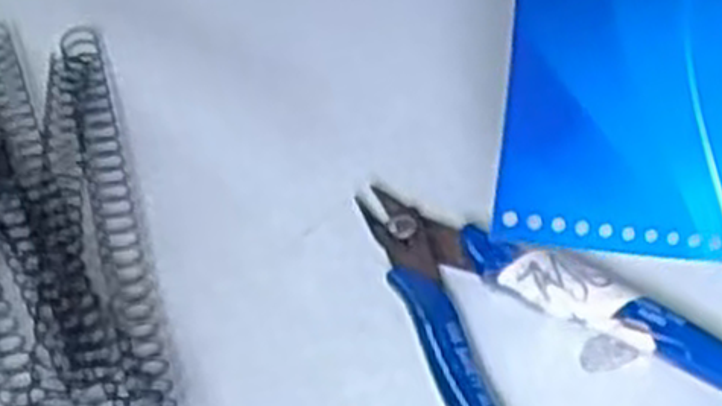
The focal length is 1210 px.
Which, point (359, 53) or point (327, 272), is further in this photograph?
point (359, 53)

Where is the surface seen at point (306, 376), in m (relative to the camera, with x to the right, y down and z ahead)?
(-0.014, 0.046, 0.325)

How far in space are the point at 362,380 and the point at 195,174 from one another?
0.092 m

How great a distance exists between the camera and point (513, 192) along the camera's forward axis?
285 millimetres

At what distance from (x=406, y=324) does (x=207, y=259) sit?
0.205 ft

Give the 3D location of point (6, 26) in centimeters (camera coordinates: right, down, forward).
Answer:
(-11.6, -5.8, 41.6)

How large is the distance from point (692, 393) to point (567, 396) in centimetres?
3.2

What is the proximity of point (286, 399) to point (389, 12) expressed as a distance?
160mm

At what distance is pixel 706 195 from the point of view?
30.0 cm

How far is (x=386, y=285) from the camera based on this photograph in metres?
0.335

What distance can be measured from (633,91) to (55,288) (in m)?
0.168

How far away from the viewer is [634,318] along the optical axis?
11.95 inches

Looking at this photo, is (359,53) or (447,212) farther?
(359,53)

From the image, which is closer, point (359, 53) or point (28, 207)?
point (28, 207)

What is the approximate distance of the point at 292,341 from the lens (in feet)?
1.092

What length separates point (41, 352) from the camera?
331 mm

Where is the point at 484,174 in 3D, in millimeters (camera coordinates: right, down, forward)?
(37, -9, 357)

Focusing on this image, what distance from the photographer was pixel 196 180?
0.372 meters

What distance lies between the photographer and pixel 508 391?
0.309 metres

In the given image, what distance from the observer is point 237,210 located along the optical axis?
36.4 centimetres
